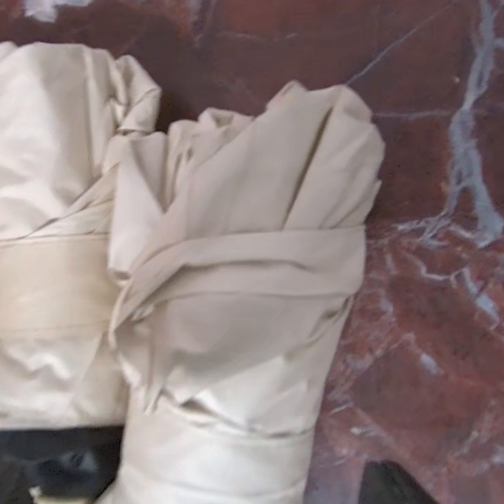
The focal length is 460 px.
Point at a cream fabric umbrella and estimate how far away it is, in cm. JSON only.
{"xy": [237, 253], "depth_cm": 11.5}
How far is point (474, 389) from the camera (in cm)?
15.0
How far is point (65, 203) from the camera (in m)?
0.147
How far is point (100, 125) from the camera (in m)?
0.152
